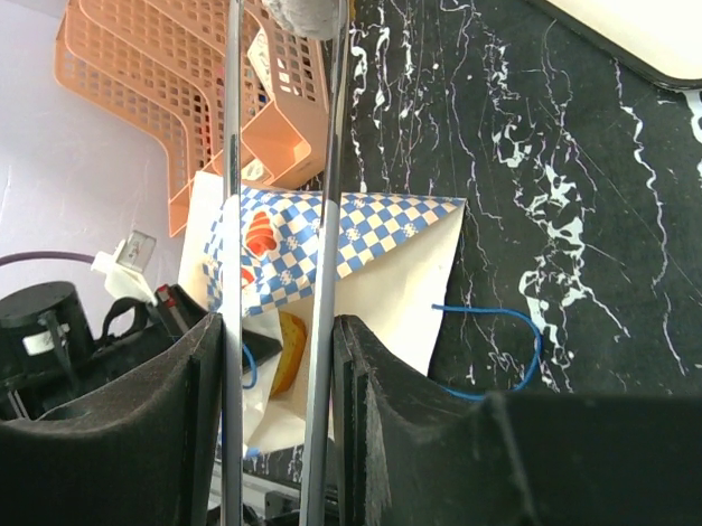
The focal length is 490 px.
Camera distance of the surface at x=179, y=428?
around 8.4 cm
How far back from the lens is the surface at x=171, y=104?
around 75.1 cm
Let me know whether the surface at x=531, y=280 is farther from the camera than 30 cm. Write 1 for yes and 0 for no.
1
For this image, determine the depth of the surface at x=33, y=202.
around 69.9 cm
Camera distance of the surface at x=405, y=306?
around 49.3 cm
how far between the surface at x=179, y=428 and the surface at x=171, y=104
around 76.8 cm
